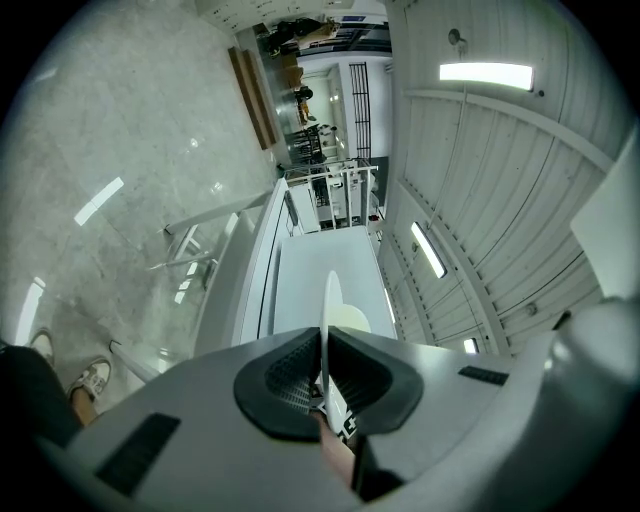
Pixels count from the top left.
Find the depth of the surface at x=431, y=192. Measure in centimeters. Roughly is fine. Approx. 233 centimetres
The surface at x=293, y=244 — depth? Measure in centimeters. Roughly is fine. Approx. 43 centimetres
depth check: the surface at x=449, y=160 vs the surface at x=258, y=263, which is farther The surface at x=449, y=160
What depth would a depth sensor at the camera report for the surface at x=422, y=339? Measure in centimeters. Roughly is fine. Approx. 312 centimetres
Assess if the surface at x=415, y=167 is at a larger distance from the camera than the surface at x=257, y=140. Yes
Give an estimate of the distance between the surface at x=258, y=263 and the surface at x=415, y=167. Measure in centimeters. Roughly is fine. Approx. 361 centimetres
